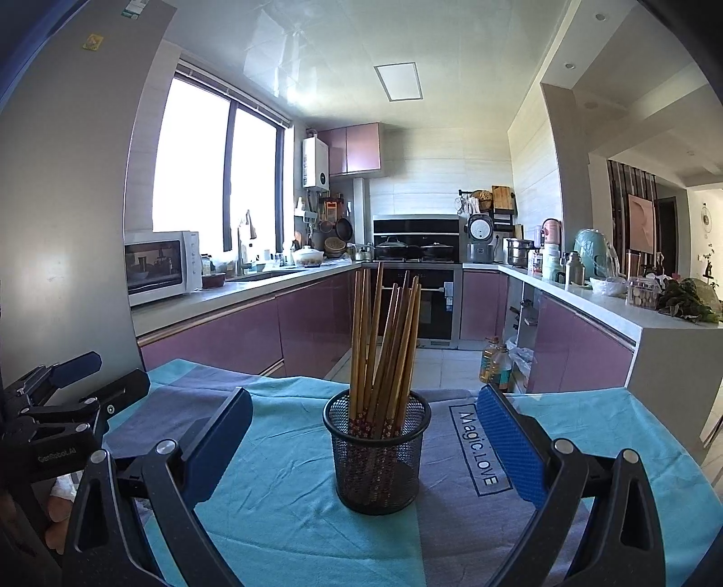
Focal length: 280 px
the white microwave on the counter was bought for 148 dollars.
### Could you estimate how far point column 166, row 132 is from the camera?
Approximately 1.00 metres.

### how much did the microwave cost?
148 dollars

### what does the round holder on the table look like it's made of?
black metal mesh

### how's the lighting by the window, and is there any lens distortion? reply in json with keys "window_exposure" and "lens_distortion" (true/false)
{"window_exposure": "overexposed", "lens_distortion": true}

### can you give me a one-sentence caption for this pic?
robot grippers reach toward a cup of chopsticks on a cloth-covered table in a bright kitchen.

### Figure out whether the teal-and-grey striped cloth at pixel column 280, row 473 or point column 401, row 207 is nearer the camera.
The teal-and-grey striped cloth at pixel column 280, row 473 is the nearer one.

